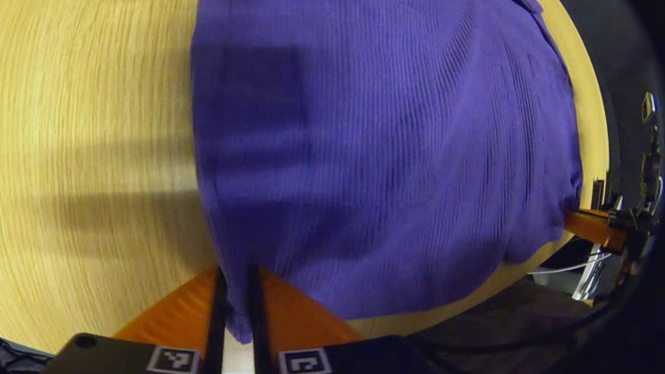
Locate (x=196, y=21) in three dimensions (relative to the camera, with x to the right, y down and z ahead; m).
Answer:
(-0.066, -0.100, 0.116)

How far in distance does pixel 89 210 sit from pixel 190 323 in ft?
0.273

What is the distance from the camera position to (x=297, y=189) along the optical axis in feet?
0.465

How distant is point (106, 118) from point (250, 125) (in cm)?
7.3

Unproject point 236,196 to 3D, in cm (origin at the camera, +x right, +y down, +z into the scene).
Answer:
(-4.6, 0.6, 13.2)

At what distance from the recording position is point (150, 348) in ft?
0.198

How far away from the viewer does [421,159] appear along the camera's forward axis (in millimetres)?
169

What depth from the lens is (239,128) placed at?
0.129m

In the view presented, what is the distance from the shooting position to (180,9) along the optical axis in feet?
0.364

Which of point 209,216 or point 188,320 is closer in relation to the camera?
point 188,320

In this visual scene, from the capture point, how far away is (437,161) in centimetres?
17.5

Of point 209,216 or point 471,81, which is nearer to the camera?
point 209,216

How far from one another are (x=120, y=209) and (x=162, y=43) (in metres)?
0.102

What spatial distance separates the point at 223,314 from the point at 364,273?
8.8 cm

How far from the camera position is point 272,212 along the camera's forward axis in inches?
5.46

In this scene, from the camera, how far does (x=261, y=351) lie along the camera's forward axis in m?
0.080

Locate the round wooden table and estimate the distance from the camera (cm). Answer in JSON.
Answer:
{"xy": [25, 124], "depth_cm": 8.0}

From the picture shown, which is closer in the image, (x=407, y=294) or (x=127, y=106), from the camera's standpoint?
(x=127, y=106)

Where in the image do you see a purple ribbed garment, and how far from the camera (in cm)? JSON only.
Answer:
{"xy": [374, 115], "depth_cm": 15.3}
